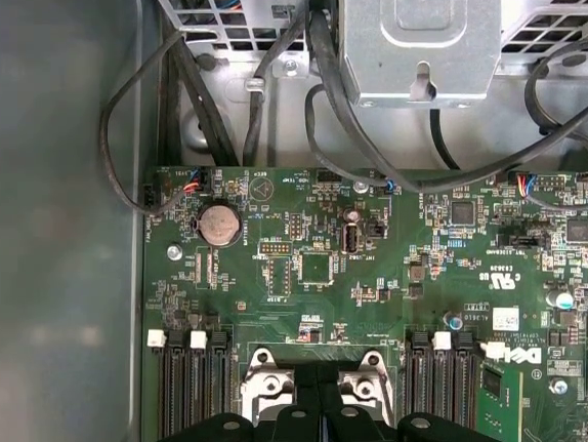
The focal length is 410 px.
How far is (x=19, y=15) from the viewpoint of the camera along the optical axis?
122 mm

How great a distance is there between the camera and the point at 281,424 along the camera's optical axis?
10.4 cm

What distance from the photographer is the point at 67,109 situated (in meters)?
0.147

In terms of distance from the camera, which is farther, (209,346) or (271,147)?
(271,147)

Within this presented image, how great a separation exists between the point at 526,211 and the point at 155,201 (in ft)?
0.612

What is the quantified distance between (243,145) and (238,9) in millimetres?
70

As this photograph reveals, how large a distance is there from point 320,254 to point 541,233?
0.112 metres

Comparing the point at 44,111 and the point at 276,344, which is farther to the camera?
the point at 276,344

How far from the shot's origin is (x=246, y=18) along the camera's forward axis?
0.184 m

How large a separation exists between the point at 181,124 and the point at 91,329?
0.385ft

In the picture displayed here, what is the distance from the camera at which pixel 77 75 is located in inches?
6.01

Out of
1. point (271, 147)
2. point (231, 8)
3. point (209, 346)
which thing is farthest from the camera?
point (271, 147)

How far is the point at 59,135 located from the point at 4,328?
67mm

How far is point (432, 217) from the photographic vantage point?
0.674ft

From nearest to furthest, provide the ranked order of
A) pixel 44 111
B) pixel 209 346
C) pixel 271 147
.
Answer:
pixel 44 111 → pixel 209 346 → pixel 271 147

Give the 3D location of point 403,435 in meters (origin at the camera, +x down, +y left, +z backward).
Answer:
(0.056, -0.029, -0.106)

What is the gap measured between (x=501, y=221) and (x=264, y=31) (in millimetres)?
150

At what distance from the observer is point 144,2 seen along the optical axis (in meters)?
0.205

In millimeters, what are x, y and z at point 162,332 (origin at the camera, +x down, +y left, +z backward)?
(53, 62, -190)

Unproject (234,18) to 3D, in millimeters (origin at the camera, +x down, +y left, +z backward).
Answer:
(-91, 27, -184)

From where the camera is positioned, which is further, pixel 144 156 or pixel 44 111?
pixel 144 156

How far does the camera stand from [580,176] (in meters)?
0.204

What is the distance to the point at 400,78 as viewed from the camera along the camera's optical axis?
125mm
